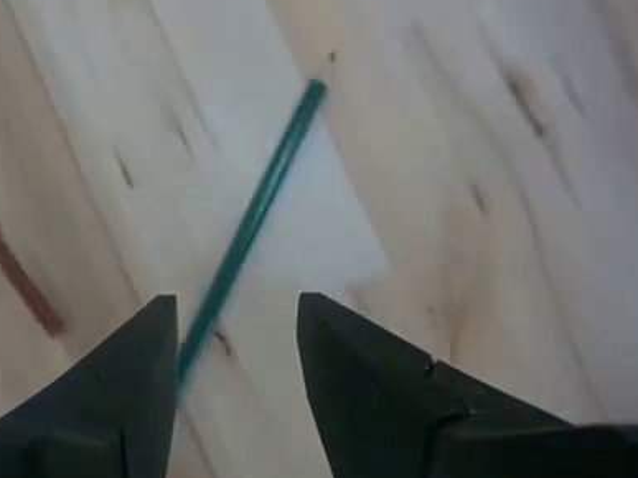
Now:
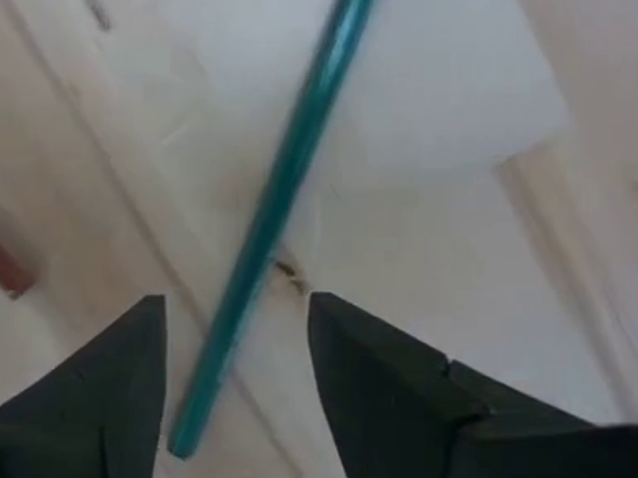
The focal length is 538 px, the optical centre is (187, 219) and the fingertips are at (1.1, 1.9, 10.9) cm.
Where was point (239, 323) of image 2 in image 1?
[189, 369]
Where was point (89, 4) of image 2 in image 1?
[122, 169]
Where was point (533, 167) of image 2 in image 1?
[367, 290]
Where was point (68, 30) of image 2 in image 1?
[109, 184]
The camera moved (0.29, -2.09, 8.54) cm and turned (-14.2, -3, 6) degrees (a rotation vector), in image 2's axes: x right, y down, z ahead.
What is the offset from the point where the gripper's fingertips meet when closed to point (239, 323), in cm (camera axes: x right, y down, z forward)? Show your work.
Same point in image 1: (189, 369)
Lens distortion: small
With the camera's turn undone = (189, 369) rotated by (14.2, 3, -6) degrees = (225, 230)
Shift in y = 230 − 323 = -93 px
Pixels from centre = 230 − 219 = 11 px
Depth = (focal length × move down − pixels from centre × move ahead) ÷ shift = (538 × (-2.09) − 11 × 8.54) ÷ (-93) = (-1124.42 − 93.94) ÷ (-93) = -1218.36 ÷ (-93) = 13.1 cm
Right of the camera = (x − centre x) × depth ÷ focal length = (239 − 187) × 13.1 ÷ 538 = 1.3 cm
Down from the camera = (y − centre y) × depth ÷ focal length = (323 − 219) × 13.1 ÷ 538 = 2.5 cm
From the fingertips = (right, down, depth) − fingertips = (1.3, 2.5, 13.1) − (1.1, 1.9, 10.9) = (0.2, 0.6, 2.2) cm
Between the fingers? no
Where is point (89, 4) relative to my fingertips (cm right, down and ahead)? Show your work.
Same point in image 1: (122, 169)
Lens distortion: small
With the camera's turn undone = (122, 169) rotated by (14.2, 3, -6) degrees = (135, 35)
Shift in x = 135 − 89 = 46 px
Pixels from centre = 135 − 187 = -52 px
Depth = (focal length × move right − pixels from centre × move ahead) ÷ shift = (538 × 0.29 − (-52) × 8.54) ÷ 46 = (156.02 − (-444.08)) ÷ 46 = 600.1 ÷ 46 = 13.0 cm
Right of the camera = (x − centre x) × depth ÷ focal length = (89 − 187) × 13.0 ÷ 538 = -2.4 cm
Down from the camera = (y − centre y) × depth ÷ focal length = (4 − 219) × 13.0 ÷ 538 = -5.2 cm
From the fingertips = (right, down, depth) − fingertips = (-2.4, -5.2, 13.0) − (1.1, 1.9, 10.9) = (-3.5, -7.1, 2.1) cm
Between the fingers? no
